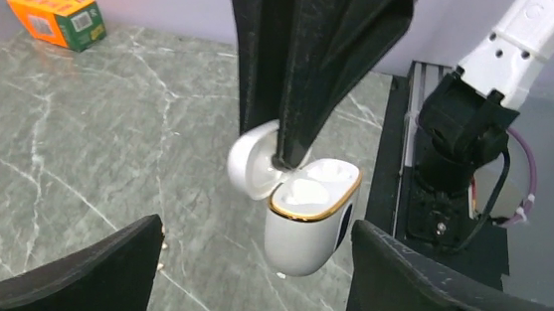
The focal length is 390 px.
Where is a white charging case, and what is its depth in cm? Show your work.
Location: (310, 198)
Edges: (227, 168), (344, 234)
Apparent span = √((344 - 227)² + (234 - 168)²) = 134 px
Real span ≈ 4.6 cm
Depth = focal length · real span / apparent span = 390 · 4.6 / 134 = 13.4 cm
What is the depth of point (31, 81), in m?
0.629
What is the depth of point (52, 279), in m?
0.086
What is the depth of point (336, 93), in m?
0.150
